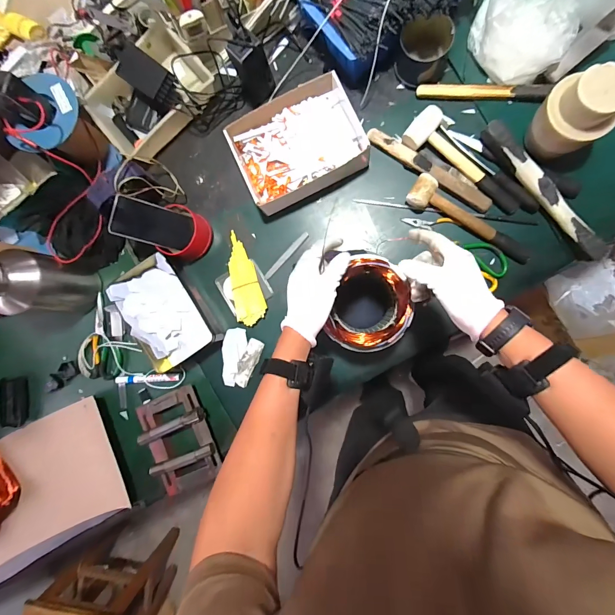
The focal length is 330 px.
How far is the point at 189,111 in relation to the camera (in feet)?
2.203

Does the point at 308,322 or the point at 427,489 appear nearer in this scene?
the point at 427,489

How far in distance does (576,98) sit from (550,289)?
653mm

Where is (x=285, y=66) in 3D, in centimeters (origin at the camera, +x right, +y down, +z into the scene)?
(-4.9, -53.3, 71.6)

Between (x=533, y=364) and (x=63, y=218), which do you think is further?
(x=63, y=218)

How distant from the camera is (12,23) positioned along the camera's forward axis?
0.756m

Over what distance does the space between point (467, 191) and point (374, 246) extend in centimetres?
21.0

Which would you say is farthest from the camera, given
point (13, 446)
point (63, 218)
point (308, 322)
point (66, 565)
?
point (66, 565)

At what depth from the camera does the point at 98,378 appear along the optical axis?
75.2 cm

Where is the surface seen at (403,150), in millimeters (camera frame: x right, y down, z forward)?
(194, -317, 653)

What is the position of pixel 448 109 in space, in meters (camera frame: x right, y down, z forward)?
(0.290, -0.410, 0.664)

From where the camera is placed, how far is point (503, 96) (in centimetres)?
62.5

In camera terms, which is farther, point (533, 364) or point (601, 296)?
point (601, 296)

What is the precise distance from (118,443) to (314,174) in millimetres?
710

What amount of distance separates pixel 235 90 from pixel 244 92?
25mm

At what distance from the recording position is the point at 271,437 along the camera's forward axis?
390mm

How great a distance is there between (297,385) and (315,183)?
0.429m

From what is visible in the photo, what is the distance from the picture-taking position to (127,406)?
753 millimetres

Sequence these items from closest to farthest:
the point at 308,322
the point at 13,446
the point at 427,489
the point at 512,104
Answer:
the point at 427,489
the point at 308,322
the point at 512,104
the point at 13,446

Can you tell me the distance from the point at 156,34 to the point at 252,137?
0.311 meters

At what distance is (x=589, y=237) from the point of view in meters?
0.600

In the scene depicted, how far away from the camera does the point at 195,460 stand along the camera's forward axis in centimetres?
67.7

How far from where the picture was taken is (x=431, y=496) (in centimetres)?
31.9
